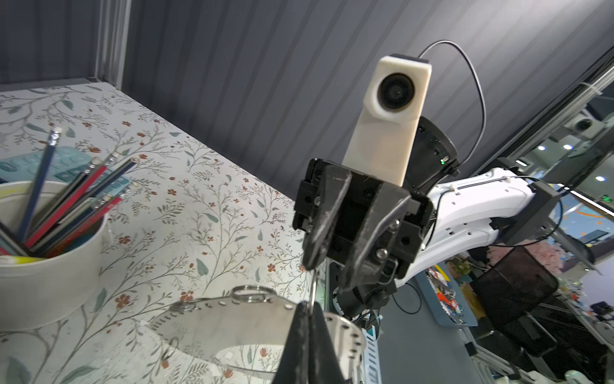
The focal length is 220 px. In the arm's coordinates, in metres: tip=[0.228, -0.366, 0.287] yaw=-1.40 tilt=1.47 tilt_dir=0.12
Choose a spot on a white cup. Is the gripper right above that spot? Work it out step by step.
White cup: at (54, 298)
Where the gripper would land: below the image
Gap right in the image ≈ -0.166 m
Gap up in the image ≈ 0.078 m
Image right, in the arm's axes = (cos(yaw), sin(yaw)) = (cos(-1.40), sin(-1.40)) = (0.170, -0.985)
Image up, in the arm's axes = (-sin(yaw), cos(yaw)) = (0.985, 0.170)
Move = gap right × image right + gap up × image up = -0.166 × (0.170, -0.985) + 0.078 × (0.985, 0.170) = (0.049, 0.177) m
Goal = tip + move = (0.228, -0.366) + (0.049, 0.177) = (0.277, -0.189) m
Distance to move = √(0.049² + 0.177²) = 0.184 m
Lined up (within 0.02 m)? 0.184 ≥ 0.02, so no
